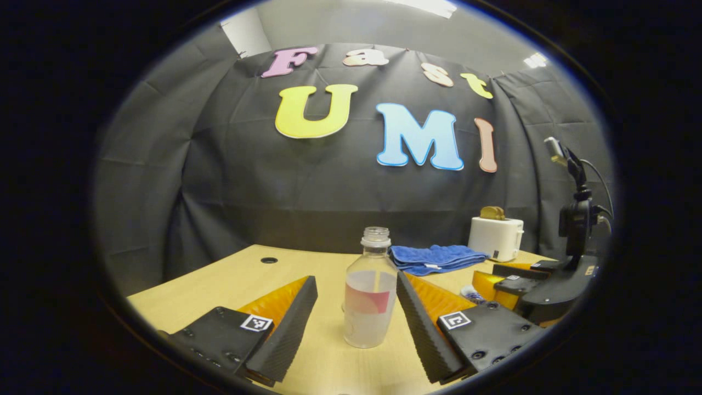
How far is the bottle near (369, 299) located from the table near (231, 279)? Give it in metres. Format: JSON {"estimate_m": 0.40}
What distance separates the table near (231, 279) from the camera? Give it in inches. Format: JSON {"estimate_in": 13}
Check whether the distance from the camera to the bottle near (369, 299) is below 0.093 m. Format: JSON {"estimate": false}
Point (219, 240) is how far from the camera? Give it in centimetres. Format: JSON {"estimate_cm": 60}
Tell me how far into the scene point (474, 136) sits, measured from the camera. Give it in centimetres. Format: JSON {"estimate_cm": 63}
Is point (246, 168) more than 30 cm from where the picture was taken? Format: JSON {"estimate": true}
